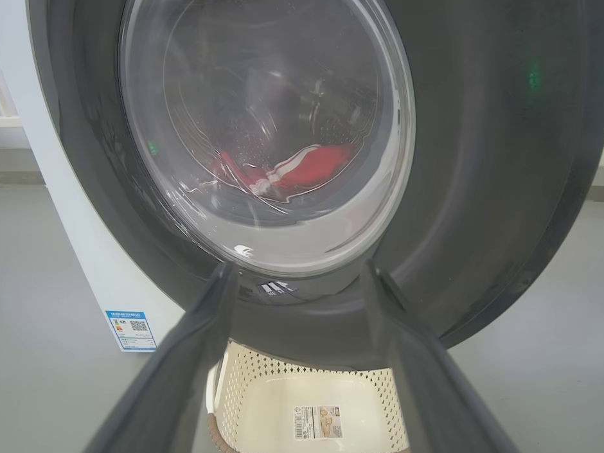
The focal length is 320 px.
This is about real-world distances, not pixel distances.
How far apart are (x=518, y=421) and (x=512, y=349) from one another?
6.97 inches

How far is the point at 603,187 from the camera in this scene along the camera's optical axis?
1.20m

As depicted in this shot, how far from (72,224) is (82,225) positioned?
0.046 feet

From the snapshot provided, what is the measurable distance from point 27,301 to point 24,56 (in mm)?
566

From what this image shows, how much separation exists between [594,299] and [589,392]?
36.7 cm

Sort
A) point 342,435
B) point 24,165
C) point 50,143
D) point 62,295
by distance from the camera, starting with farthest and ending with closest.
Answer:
point 24,165 > point 62,295 > point 342,435 > point 50,143

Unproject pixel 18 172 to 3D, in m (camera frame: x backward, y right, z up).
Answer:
(-0.972, -0.912, 0.176)

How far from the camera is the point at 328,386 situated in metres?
0.56

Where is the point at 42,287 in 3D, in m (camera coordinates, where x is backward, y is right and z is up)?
(-0.686, -0.594, -0.140)

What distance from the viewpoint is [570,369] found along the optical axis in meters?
0.64

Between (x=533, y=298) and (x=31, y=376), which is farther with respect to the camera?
(x=533, y=298)

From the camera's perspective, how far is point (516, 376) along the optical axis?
61.4 cm

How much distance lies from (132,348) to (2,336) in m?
0.28

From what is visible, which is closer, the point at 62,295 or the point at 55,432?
the point at 55,432

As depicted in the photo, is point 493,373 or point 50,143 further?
point 493,373

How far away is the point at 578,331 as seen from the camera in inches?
28.99

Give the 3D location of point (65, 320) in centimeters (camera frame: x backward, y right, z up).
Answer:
(-61.9, -48.9, -19.6)

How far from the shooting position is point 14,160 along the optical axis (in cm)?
101.4

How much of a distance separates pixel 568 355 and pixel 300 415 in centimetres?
63.2

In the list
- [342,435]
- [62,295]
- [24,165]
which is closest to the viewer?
[342,435]

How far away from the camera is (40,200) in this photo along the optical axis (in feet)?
3.15

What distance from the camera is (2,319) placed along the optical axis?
603mm

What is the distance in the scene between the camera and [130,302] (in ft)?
1.63
